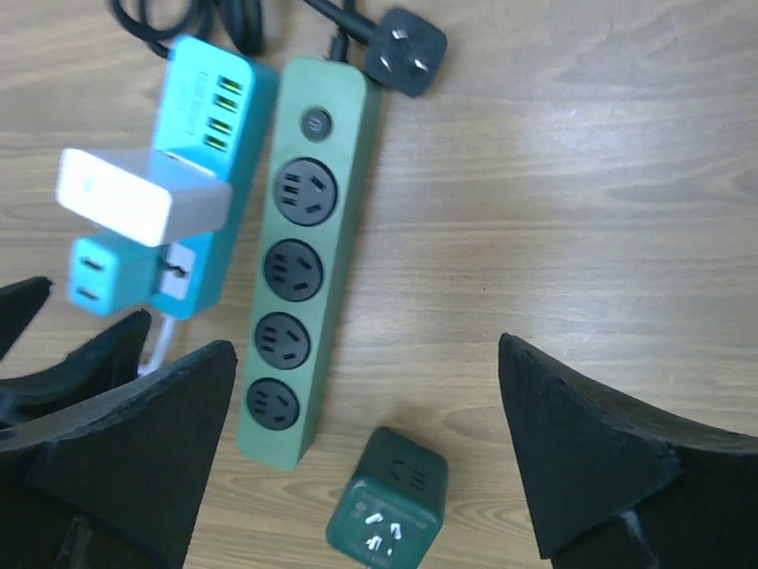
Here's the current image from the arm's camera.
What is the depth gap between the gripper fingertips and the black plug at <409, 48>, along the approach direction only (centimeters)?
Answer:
Still 14.8 centimeters.
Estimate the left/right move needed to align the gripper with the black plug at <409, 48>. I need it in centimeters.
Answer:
1.9 centimeters to the right or so.
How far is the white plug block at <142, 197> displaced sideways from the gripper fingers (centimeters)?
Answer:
That's 10.1 centimeters to the left.
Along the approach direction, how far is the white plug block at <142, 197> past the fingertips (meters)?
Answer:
Something like 0.084 meters.
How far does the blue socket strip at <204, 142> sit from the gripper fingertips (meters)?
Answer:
It's 0.169 meters.
